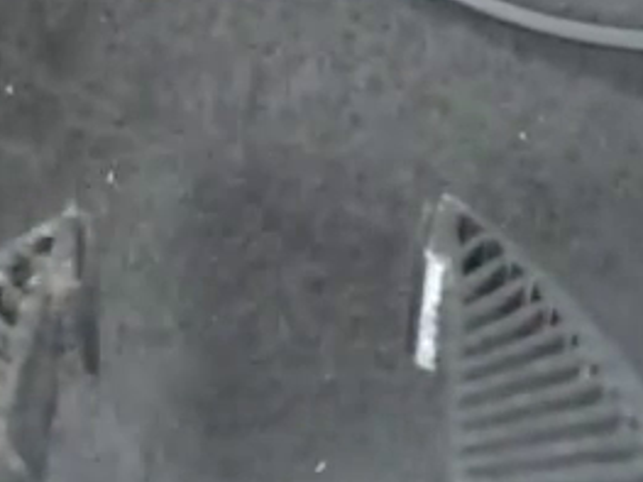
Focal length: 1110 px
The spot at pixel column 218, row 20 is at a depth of 14.5 cm.
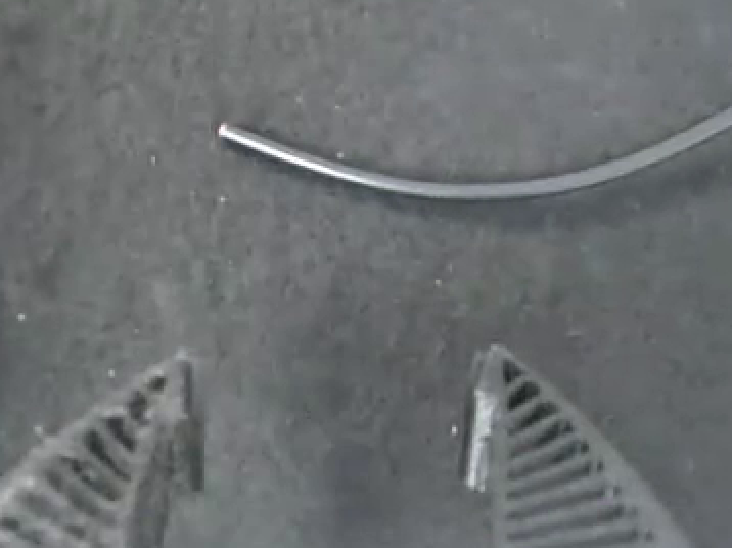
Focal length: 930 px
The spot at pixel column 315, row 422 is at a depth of 14.8 cm.
